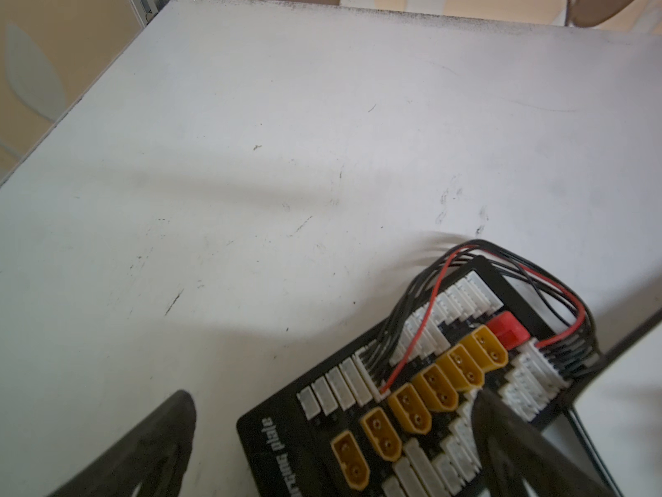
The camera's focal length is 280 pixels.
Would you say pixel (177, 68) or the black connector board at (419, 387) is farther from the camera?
pixel (177, 68)

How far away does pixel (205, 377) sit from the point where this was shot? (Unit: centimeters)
13.3

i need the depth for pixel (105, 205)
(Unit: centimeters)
18.1

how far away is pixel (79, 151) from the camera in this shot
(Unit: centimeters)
20.4

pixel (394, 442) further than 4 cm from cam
Yes

